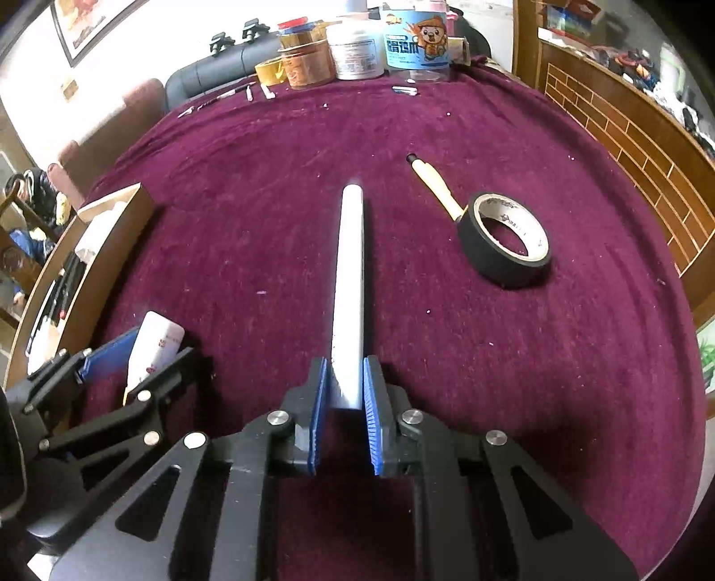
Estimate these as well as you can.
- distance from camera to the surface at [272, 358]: 5.4 inches.
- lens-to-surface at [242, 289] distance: 6.4 inches.
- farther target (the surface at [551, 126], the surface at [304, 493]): The surface at [551, 126].
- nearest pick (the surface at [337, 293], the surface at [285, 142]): The surface at [337, 293].
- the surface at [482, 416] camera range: 4.1 inches.
